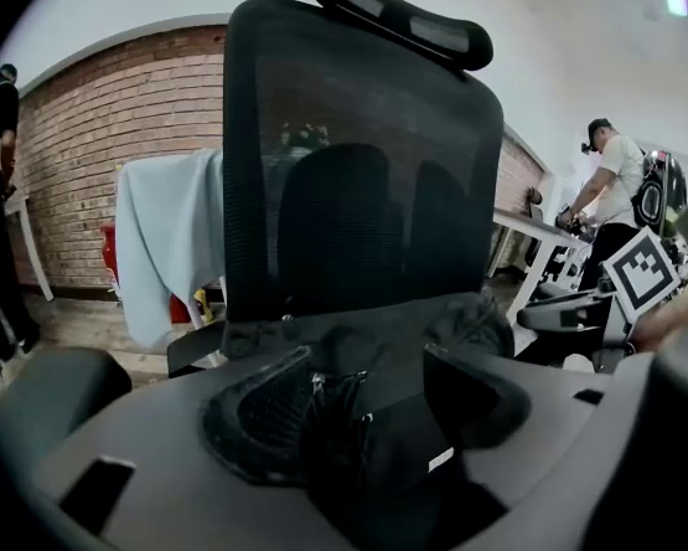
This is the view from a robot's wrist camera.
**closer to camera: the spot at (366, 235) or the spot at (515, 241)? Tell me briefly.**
The spot at (366, 235) is closer to the camera.

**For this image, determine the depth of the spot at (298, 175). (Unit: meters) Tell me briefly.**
It's about 0.194 metres away.

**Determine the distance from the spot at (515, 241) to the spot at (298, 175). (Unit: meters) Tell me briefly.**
2.321 metres

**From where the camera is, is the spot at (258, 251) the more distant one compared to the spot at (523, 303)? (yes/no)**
no

